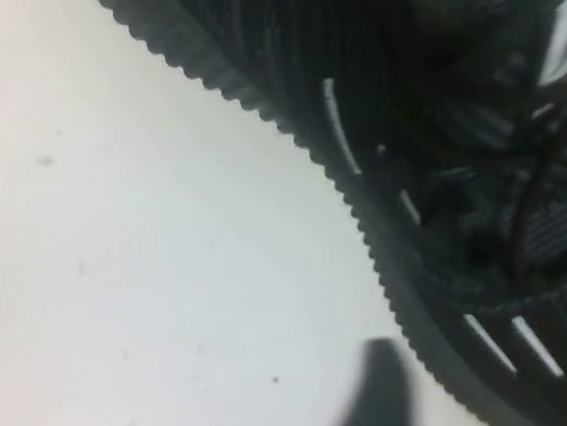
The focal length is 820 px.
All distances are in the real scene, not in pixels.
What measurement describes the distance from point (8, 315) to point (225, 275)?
0.126 m

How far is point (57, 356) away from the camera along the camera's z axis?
0.473m

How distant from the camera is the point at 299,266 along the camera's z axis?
19.95 inches

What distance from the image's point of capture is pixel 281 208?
0.526m

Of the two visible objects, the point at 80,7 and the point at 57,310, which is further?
the point at 80,7

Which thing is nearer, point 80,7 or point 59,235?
point 59,235

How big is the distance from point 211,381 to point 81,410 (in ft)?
0.237

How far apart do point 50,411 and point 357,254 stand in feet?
0.659

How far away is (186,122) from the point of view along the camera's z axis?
553 mm

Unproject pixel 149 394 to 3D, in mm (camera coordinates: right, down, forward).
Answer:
(-75, 102, 464)

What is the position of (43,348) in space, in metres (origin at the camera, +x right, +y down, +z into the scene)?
(-0.137, 0.077, 0.475)

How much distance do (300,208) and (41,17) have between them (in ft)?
0.754

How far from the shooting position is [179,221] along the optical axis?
20.39 inches

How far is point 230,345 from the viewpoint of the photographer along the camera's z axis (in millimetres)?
480

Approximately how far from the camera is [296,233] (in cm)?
51.8

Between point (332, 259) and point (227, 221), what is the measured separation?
70 millimetres

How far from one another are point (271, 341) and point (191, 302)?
0.174ft

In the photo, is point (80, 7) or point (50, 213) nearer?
point (50, 213)

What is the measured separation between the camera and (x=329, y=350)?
48.2cm

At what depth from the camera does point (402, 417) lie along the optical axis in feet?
0.299

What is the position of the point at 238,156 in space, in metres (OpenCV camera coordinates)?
(-0.029, -0.037, 0.543)
